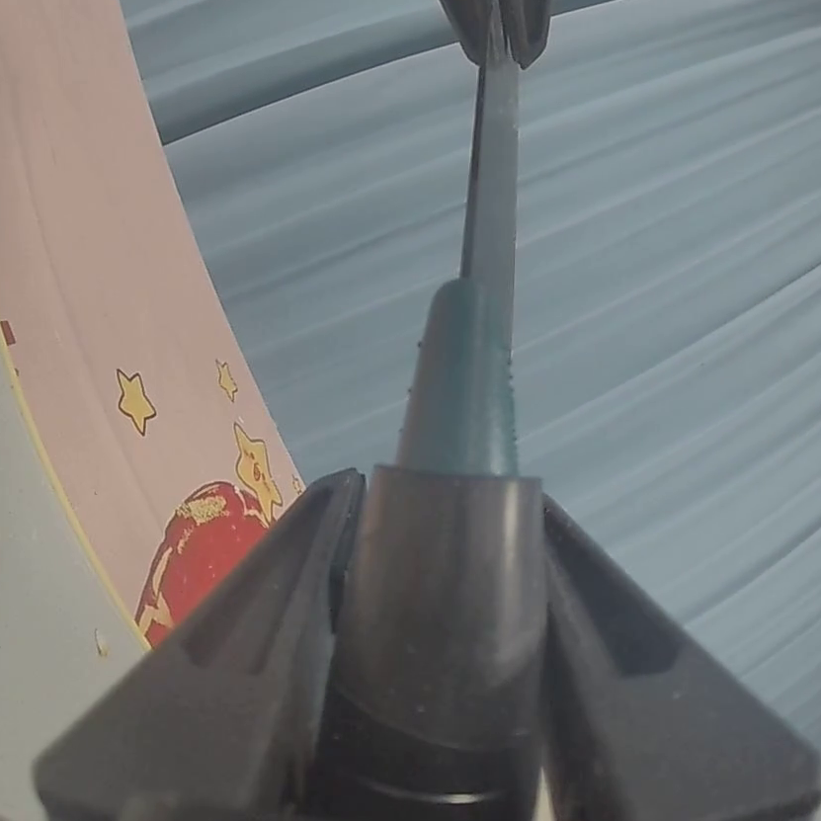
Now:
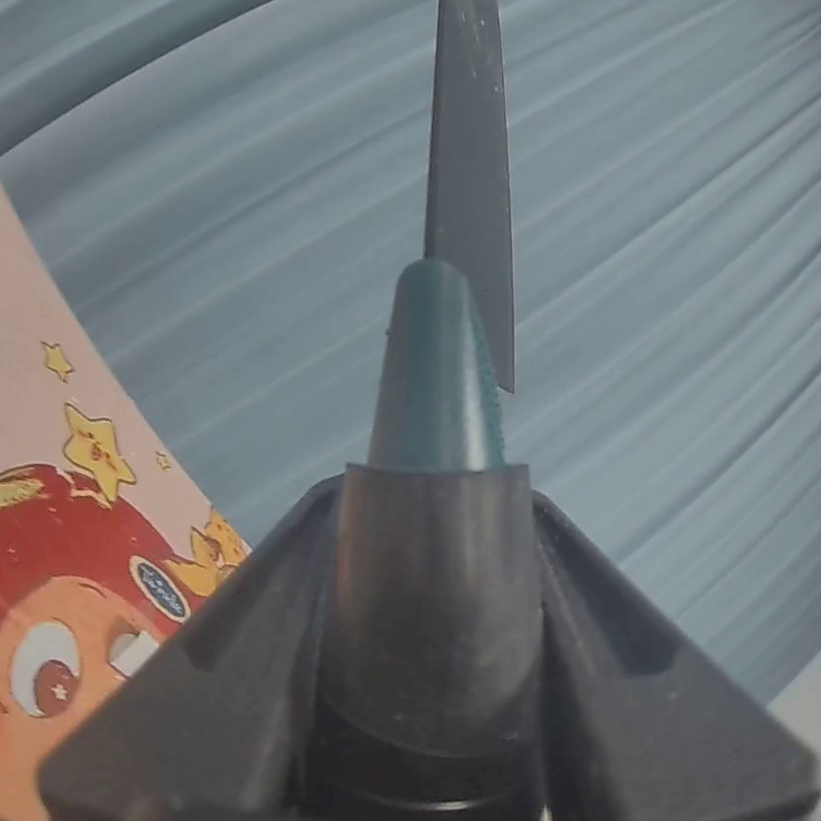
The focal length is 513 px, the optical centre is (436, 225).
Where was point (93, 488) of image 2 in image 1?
[256, 507]
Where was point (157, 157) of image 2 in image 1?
[285, 187]
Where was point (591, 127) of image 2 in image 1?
[692, 213]
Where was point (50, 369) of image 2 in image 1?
[223, 389]
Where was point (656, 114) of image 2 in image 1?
[754, 206]
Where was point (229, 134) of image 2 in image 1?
[357, 176]
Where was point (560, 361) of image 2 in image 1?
[634, 436]
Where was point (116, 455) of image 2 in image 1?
[268, 477]
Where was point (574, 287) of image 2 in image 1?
[657, 365]
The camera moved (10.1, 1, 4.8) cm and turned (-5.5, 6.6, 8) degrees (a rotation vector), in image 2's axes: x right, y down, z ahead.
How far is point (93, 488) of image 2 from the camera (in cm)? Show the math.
In image 1: (256, 507)
Lens distortion: too large to triangulate
Depth: about 30.4 cm
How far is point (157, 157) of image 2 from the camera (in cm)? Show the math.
In image 1: (285, 187)
Lens distortion: too large to triangulate
Depth: about 87.7 cm
